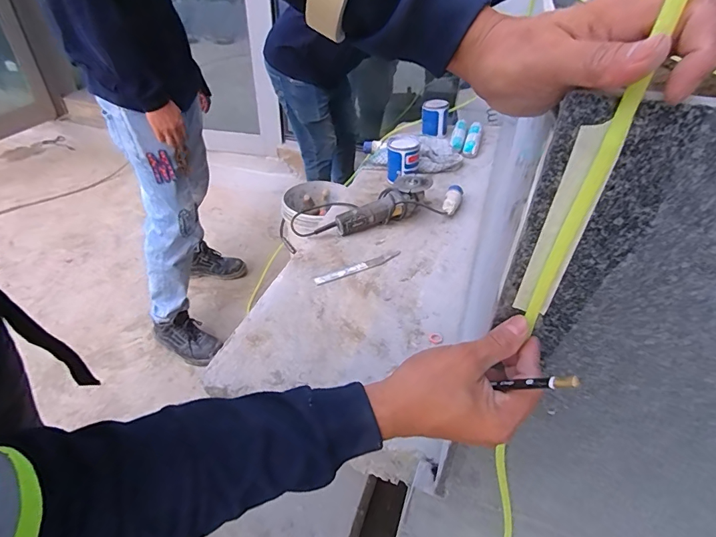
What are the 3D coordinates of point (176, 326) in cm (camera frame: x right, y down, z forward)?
(-63.0, 20.1, 140.7)

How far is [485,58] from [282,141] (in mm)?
2319

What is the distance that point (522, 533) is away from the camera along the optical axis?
1.773 feet

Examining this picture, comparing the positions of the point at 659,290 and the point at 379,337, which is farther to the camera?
the point at 379,337

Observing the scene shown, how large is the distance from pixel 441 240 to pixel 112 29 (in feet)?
2.964

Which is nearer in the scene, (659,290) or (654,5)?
(654,5)

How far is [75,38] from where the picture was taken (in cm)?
95.6

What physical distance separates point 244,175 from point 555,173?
2545 mm

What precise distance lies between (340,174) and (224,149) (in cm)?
88.8

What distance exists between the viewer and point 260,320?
2.769 feet

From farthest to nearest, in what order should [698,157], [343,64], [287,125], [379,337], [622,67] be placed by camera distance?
[287,125] → [343,64] → [379,337] → [698,157] → [622,67]

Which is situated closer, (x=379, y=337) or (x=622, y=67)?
(x=622, y=67)

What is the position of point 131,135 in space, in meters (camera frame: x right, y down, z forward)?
(-0.614, -0.360, 1.100)

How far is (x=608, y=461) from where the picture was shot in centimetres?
39.4

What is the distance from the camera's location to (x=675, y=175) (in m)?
0.228

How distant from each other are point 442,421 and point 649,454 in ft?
0.763

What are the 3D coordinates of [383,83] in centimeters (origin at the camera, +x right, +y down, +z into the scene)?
(13.9, -102.9, 224.9)

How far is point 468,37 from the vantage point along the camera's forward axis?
25.6 centimetres

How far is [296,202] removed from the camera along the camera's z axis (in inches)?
67.20

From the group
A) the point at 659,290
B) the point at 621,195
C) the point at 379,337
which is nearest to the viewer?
the point at 621,195

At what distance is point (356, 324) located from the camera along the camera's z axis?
2.709 feet

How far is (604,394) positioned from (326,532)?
3.128ft

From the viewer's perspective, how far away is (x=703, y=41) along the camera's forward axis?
0.182m
